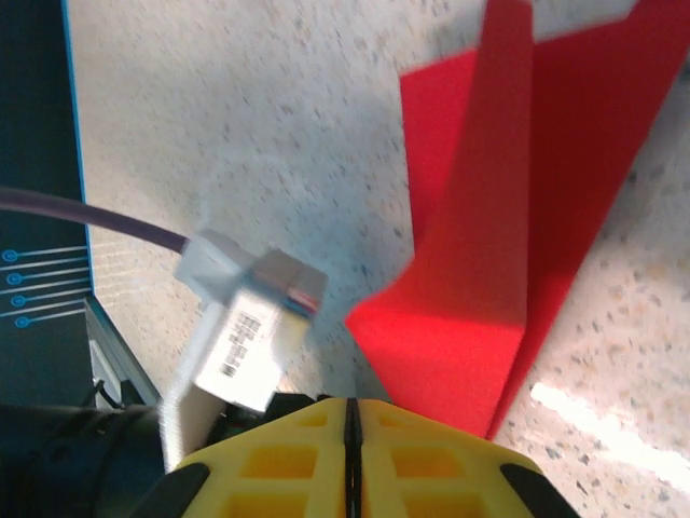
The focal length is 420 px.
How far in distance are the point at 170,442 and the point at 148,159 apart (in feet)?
0.970

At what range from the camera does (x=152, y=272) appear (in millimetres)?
406

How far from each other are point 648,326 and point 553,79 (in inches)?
2.80

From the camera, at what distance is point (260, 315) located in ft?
0.413

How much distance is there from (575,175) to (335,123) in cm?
10.5

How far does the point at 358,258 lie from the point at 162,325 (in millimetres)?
297

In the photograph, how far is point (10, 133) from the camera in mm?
552

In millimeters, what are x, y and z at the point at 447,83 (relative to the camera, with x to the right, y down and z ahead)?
(34, -60, 140)

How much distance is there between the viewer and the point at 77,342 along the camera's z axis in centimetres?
70.8

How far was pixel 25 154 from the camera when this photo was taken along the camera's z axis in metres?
0.571

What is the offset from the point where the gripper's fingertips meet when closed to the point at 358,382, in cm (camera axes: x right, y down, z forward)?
(0.4, 2.3, 11.0)

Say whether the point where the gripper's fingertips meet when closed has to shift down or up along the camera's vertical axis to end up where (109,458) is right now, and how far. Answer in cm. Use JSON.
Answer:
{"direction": "down", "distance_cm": 3.5}

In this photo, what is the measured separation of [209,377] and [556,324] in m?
0.108

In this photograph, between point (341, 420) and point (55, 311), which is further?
point (55, 311)

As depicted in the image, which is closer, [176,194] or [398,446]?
[398,446]

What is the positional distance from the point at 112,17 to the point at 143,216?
0.593ft

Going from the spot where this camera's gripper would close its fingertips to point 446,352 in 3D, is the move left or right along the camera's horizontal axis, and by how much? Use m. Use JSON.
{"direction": "right", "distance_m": 0.034}

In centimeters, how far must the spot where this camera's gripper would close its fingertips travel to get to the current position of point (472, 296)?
6.5

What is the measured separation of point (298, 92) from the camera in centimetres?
20.1

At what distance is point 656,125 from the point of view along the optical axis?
10.3cm

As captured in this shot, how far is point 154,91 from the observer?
332 mm

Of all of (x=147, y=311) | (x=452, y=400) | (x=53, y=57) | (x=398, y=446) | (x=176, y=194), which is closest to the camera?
(x=398, y=446)

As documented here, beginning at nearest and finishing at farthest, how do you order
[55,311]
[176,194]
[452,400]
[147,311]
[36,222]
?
[452,400], [176,194], [147,311], [36,222], [55,311]

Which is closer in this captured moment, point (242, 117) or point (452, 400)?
point (452, 400)

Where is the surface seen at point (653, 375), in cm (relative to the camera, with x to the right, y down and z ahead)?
(8.2, 3.0, 11.1)

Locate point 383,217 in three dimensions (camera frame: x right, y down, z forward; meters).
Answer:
(0.015, -0.019, 0.174)

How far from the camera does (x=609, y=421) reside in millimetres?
122
